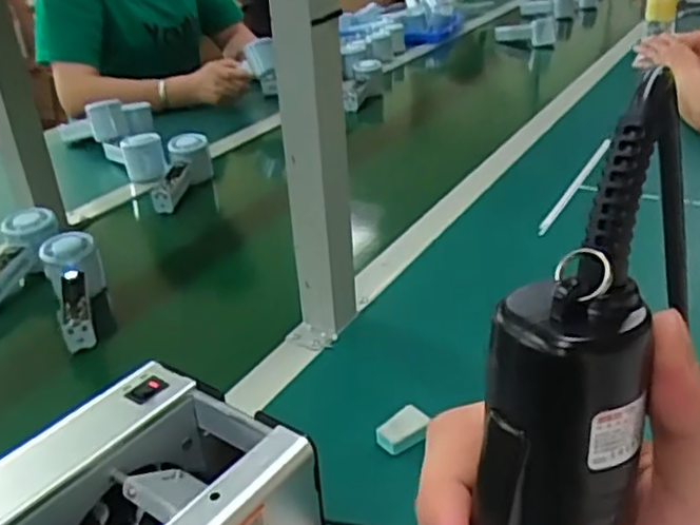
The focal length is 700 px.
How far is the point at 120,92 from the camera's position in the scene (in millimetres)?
1388

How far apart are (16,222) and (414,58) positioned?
1.115 metres

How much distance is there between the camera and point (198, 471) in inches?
15.74

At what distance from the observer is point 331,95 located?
4.051ft

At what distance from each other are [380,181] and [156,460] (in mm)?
1186

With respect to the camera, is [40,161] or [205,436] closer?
[205,436]

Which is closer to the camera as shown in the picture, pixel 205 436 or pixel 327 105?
pixel 205 436

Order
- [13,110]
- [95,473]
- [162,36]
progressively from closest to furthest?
1. [95,473]
2. [13,110]
3. [162,36]

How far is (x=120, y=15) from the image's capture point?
1.461 m

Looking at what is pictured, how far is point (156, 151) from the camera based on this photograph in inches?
41.15

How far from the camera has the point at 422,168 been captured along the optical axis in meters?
1.607

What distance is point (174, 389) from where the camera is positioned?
1.303 feet

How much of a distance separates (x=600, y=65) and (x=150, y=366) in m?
1.293

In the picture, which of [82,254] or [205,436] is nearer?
[205,436]

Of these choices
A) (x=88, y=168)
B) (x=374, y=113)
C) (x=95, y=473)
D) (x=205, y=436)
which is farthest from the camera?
(x=374, y=113)

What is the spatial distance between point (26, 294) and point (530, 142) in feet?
2.449

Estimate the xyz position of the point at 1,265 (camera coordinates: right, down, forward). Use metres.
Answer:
(-0.379, 0.003, 0.775)

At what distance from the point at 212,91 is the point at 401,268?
2.406 ft

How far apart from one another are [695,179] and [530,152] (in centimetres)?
23.9

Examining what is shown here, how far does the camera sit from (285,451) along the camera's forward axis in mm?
345

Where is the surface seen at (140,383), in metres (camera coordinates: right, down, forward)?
(-0.116, 0.067, 0.393)

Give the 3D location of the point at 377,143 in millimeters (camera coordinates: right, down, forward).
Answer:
(57, -242, 1433)

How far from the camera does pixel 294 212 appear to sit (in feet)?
2.077
